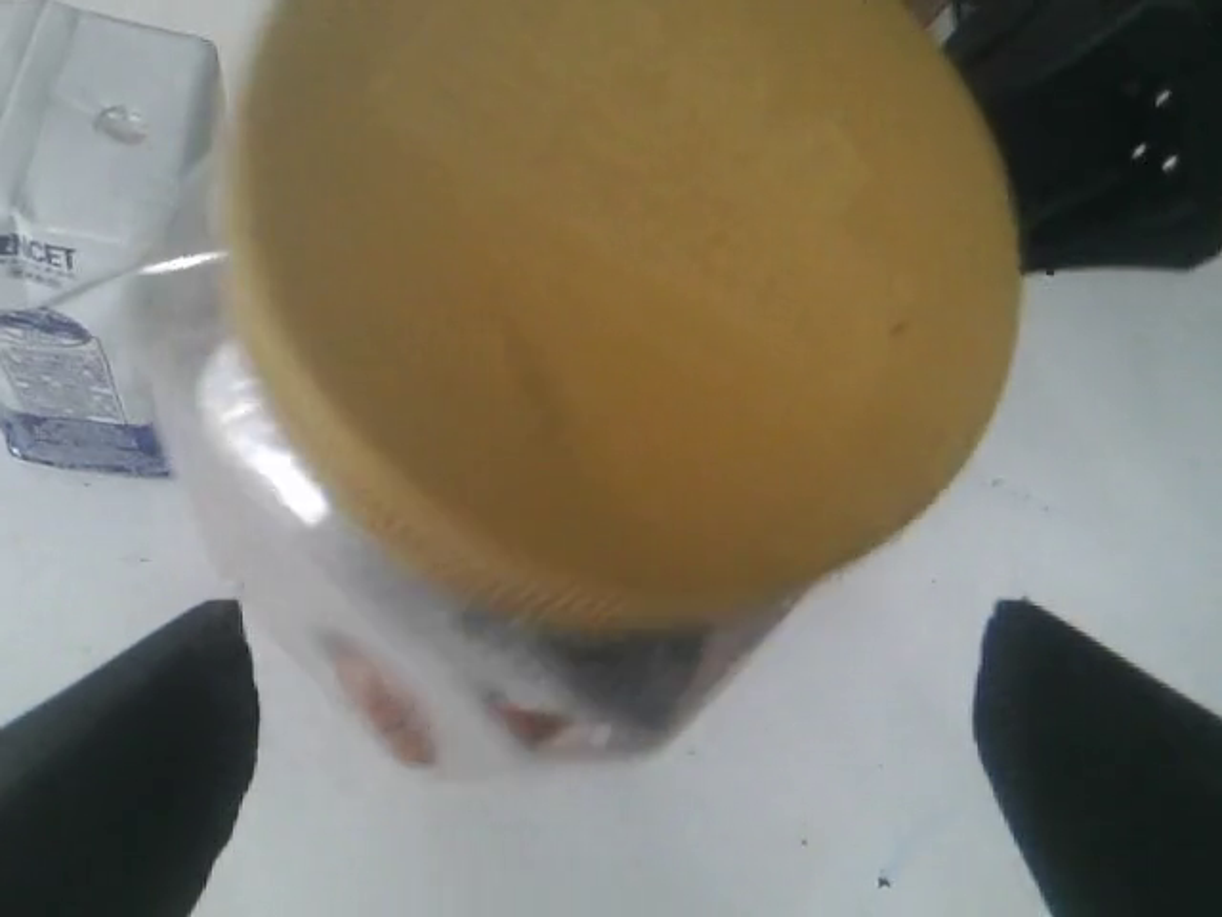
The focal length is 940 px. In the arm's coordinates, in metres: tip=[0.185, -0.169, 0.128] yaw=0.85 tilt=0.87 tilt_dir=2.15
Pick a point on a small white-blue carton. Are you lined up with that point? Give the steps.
Small white-blue carton: pixel (79, 323)
Spot straight below the gripper: (461, 770)
Offset right in the picture ≈ -0.083 m
Offset up in the picture ≈ 0.059 m
Picture right, in the arm's axes = (cos(yaw), sin(yaw)) = (cos(0.85), sin(0.85)) = (0.660, 0.751)
Picture up, in the arm's axes = (-sin(yaw), cos(yaw)) = (-0.751, 0.660)
Move = offset right × picture right + offset up × picture up = -0.083 × (0.660, 0.751) + 0.059 × (-0.751, 0.660) = (-0.099, -0.023) m
Goal = tip + move = (0.185, -0.169) + (-0.099, -0.023) = (0.086, -0.192) m
Length of the move = √((-0.099)² + (-0.023)²) = 0.102 m
Lined up (within 0.02 m)? 0.102 ≥ 0.02, so no
